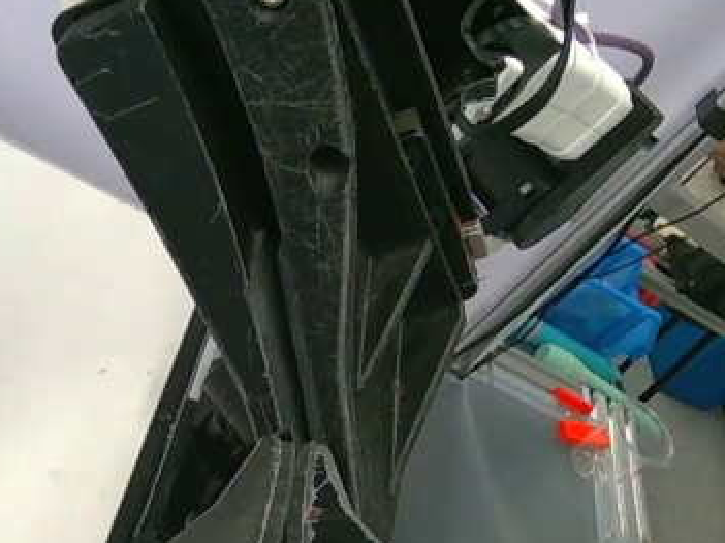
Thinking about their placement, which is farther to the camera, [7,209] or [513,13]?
[7,209]

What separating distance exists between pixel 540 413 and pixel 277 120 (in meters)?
0.913

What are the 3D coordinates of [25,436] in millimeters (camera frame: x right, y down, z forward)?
(-272, 133, 633)

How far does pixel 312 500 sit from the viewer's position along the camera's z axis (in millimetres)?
107

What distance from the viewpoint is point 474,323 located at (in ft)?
3.182

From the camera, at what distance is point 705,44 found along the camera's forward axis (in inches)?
28.91

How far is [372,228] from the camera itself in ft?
0.630

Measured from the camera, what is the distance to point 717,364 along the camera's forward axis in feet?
8.736

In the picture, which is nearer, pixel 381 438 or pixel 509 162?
pixel 381 438

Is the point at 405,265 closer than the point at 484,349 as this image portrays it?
Yes

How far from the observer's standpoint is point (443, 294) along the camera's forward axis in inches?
8.05

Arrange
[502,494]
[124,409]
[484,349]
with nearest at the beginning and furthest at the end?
[124,409], [502,494], [484,349]

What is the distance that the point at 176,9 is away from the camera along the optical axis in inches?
6.51

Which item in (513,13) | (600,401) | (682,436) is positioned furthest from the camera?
(682,436)

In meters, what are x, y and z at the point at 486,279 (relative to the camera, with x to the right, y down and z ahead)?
(0.140, 0.011, 0.936)

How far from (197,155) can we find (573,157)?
38.6cm

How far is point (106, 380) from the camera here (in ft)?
2.327

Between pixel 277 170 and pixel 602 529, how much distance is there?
89.4 centimetres

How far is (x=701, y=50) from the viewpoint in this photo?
73.9 cm

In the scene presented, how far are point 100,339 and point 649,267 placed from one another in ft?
3.364

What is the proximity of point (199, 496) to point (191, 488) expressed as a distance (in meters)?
0.010

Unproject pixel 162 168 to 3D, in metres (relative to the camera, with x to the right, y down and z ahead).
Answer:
(-0.041, -0.021, 0.166)
